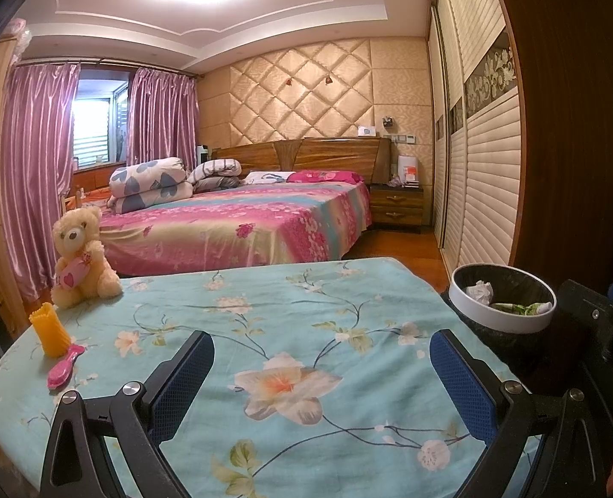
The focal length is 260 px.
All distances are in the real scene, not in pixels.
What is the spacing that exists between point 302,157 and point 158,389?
277.2 centimetres

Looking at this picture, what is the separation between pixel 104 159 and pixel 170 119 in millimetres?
950

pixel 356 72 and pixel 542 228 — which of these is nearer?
pixel 542 228

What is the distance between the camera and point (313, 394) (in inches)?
9.05

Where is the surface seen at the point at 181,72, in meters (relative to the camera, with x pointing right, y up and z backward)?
(-1.708, 2.367, -2.779)

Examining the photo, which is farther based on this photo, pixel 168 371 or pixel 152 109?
pixel 152 109

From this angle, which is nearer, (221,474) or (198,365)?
(198,365)

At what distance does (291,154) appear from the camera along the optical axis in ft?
8.867

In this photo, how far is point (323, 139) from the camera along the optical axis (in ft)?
8.441

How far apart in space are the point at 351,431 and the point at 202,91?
13.300 feet

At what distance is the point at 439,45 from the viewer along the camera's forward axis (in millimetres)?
1483

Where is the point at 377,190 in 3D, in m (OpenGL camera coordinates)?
(0.629, 0.531, -2.347)

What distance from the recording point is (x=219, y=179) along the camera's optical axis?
7.187 feet

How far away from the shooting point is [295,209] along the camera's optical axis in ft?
3.463

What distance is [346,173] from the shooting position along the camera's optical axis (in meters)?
2.233

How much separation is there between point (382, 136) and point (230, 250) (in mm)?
2178

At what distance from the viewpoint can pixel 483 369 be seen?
0.072m

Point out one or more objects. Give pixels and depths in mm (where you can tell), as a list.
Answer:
- floral tablecloth (275, 319): 369 mm
- orange cup (50, 327)
- pink brush (65, 368)
- teddy bear (83, 257)
